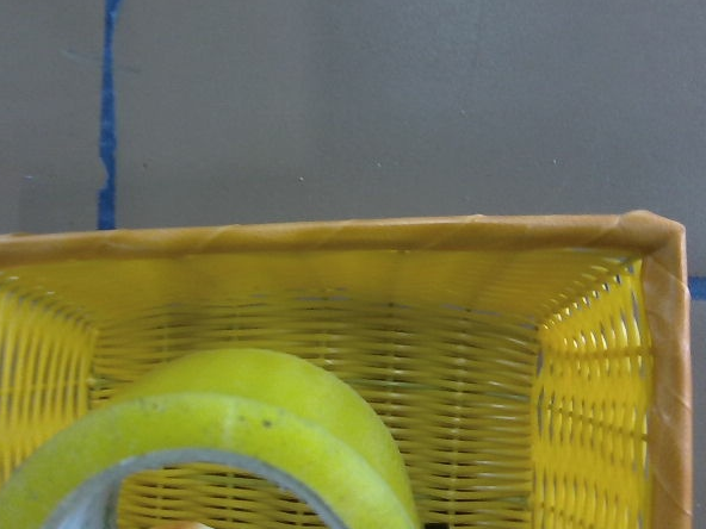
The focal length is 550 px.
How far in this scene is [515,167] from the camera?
253 millimetres

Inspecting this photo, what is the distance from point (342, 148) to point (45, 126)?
0.161 m

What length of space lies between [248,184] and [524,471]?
0.183 m

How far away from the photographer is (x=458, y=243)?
191 mm

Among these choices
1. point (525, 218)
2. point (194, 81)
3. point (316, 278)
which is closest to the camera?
point (525, 218)

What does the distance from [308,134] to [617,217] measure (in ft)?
0.481

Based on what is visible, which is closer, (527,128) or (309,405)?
(309,405)

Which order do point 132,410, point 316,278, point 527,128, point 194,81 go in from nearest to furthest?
point 132,410
point 316,278
point 527,128
point 194,81

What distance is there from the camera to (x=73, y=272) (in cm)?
21.9

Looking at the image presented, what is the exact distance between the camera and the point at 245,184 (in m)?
0.273

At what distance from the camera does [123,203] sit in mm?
282

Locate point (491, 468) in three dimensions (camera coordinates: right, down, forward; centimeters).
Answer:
(6.0, 8.9, 24.1)

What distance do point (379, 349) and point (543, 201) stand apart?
0.328 ft

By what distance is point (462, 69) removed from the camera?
0.848ft

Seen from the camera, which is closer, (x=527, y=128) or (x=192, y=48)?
(x=527, y=128)

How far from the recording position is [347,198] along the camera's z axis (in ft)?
0.869

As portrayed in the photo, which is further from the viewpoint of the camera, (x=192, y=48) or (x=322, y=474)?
(x=192, y=48)

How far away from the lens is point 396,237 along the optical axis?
19.3cm

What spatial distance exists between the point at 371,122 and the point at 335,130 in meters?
0.018

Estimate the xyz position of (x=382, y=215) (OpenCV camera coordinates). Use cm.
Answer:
(1.4, -2.4, 26.2)

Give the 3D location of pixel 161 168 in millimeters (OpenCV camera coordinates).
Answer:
(-98, -49, 280)

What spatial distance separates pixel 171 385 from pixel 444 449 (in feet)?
0.550

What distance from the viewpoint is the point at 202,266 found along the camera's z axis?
0.214 meters
